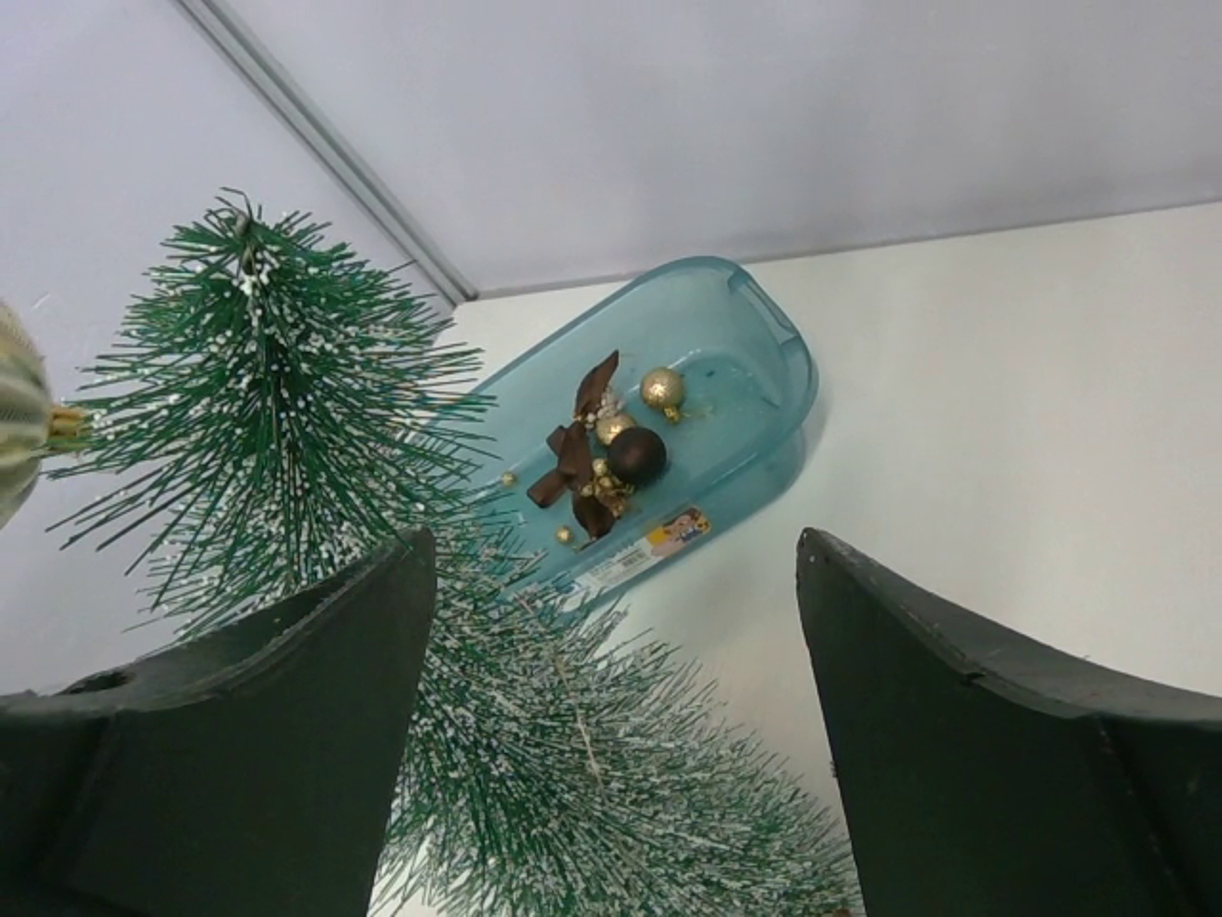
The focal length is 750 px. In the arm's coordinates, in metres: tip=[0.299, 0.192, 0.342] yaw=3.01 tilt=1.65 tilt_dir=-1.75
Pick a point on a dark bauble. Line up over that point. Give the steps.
Dark bauble: pixel (638, 449)
Spot straight below the gripper: (961, 907)
Gap right in the picture ≈ -0.132 m
Gap up in the picture ≈ 0.322 m
Picture right, in the arm's axes = (cos(yaw), sin(yaw)) = (cos(3.01), sin(3.01)) = (-0.991, 0.131)
Picture up, in the arm's axes = (-sin(yaw), cos(yaw)) = (-0.131, -0.991)
Move = gap right * picture right + gap up * picture up = -0.132 * (-0.991, 0.131) + 0.322 * (-0.131, -0.991) = (0.089, -0.336) m
Target = tip + move = (0.299, 0.192) + (0.089, -0.336) = (0.388, -0.144) m
Distance to move = sqrt(0.089^2 + (-0.336)^2) = 0.348 m
Lined up before the move (within 0.02 m)? 0.348 >= 0.02, so no
